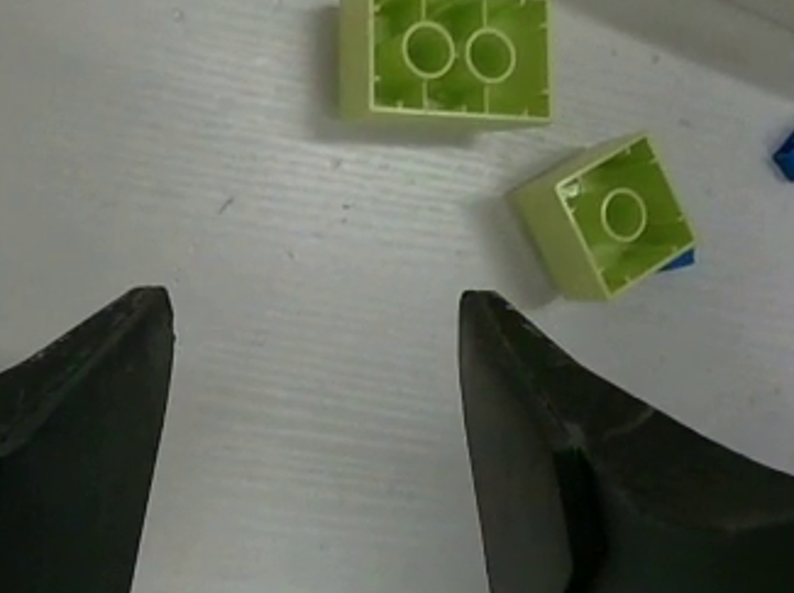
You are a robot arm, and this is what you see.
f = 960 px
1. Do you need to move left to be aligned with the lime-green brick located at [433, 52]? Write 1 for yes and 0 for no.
0
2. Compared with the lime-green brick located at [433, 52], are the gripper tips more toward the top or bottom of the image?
bottom
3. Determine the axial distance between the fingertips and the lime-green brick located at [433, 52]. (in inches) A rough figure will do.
3
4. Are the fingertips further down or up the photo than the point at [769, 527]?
up
